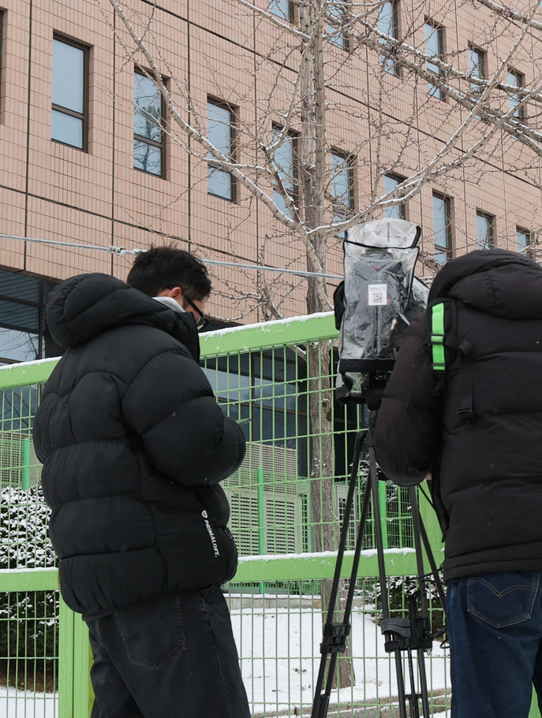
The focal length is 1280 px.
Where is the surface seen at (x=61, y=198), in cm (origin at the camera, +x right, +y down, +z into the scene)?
(-354, -272, 2164)

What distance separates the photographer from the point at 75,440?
379 centimetres

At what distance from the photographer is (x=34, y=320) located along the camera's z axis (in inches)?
907

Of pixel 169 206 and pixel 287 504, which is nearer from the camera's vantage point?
pixel 287 504

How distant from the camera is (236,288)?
19.1 meters

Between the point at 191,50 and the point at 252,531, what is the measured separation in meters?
19.3

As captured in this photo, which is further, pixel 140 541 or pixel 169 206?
pixel 169 206

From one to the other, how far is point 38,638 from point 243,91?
63.6ft

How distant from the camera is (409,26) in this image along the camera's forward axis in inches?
540

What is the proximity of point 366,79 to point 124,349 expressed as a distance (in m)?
18.4

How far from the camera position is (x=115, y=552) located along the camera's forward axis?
3.65 metres

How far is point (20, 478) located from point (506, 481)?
3.29 meters

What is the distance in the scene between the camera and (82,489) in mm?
3738

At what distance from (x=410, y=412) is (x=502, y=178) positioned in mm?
26015

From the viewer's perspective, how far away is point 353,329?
4.00m

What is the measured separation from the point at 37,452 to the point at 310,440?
1.47 metres

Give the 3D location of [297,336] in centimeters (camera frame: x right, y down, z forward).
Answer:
(11, -9, 537)

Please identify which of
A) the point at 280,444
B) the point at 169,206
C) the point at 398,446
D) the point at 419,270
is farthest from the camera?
the point at 169,206

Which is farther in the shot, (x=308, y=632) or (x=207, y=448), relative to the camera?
(x=308, y=632)

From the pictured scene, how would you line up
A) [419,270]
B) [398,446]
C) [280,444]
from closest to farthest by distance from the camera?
[398,446] < [280,444] < [419,270]

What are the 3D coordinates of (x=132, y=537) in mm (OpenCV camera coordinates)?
(-392, 504, 3640)

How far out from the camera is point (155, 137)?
77.2ft

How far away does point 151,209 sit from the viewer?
23141 millimetres
